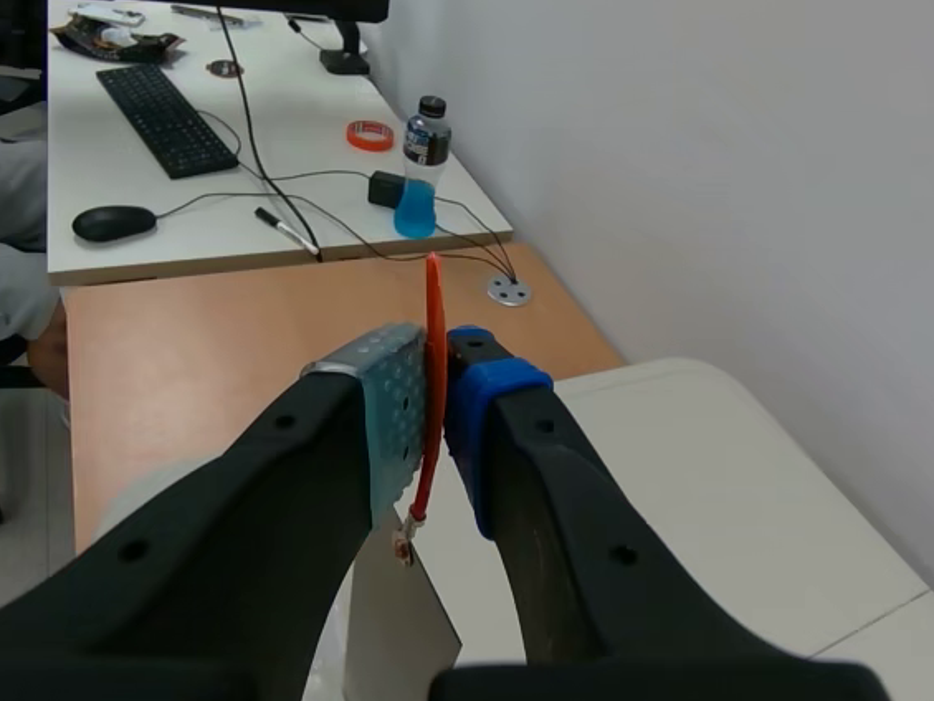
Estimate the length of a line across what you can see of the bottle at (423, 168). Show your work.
True span ≈ 22.8 cm
Endpoints: (414, 238), (433, 97)
Span in pixels = √((433 - 414)² + (238 - 97)²) = 142 px
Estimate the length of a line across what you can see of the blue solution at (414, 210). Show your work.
True span ≈ 9.3 cm
Endpoints: (414, 179), (414, 237)
Span in pixels = 237 - 179 = 58 px
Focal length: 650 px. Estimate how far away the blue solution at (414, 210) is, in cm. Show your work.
Depth = focal length × true span / span in pixels = 650 × 9.3 / 58 = 104.2 cm
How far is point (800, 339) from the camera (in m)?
0.688
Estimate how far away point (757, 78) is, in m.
0.679
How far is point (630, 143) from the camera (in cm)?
86.6
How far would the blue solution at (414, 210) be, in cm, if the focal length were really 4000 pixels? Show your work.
Depth = focal length × true span / span in pixels = 4000 × 9.3 / 58 = 641.4 cm
